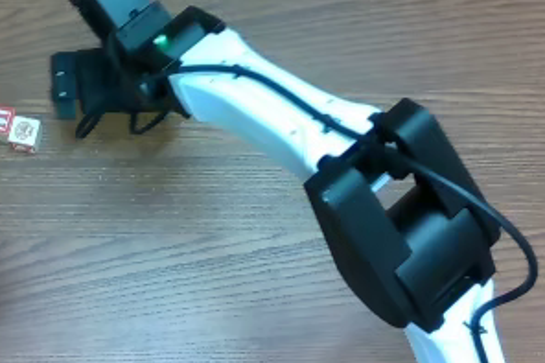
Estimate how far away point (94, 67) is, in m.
0.834
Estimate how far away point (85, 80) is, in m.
0.829
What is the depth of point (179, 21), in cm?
68.7
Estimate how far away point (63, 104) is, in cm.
84.6
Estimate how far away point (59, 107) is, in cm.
84.4
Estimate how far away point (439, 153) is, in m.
0.521
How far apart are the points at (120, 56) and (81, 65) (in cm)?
5.4
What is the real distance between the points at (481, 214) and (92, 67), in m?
0.420
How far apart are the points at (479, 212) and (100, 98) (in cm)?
40.7
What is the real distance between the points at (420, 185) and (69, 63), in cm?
40.0
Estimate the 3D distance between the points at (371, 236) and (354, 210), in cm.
2.0
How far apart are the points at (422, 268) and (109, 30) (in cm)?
34.7
